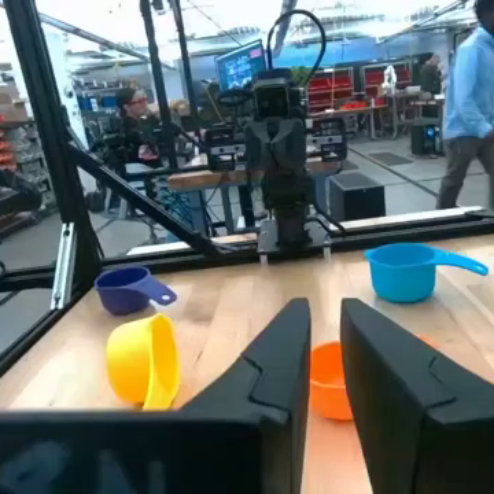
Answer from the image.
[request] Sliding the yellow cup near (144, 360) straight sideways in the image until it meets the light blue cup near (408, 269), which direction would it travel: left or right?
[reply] Right.
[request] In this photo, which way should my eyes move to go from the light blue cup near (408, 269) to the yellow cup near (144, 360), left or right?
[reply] Left.
